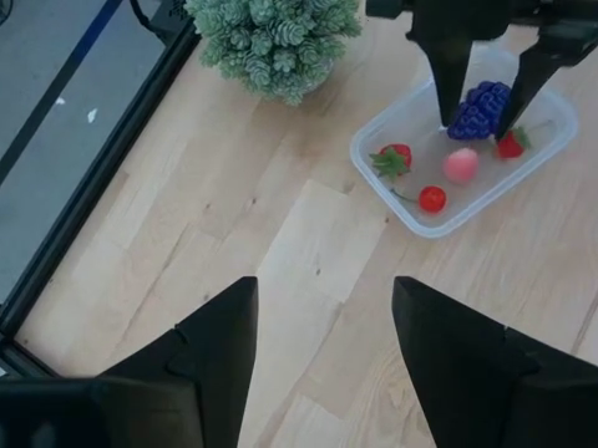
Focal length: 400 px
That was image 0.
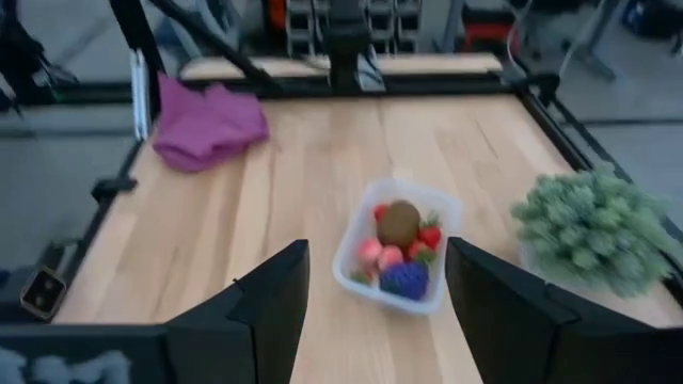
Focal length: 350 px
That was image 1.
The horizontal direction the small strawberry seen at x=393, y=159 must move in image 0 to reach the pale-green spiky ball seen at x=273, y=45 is left.
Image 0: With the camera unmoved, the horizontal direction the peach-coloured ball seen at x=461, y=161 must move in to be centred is left.
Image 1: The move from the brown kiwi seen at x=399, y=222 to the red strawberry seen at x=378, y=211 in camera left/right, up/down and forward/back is 2.3 centimeters left, 1.1 centimeters up and 3.6 centimeters forward.
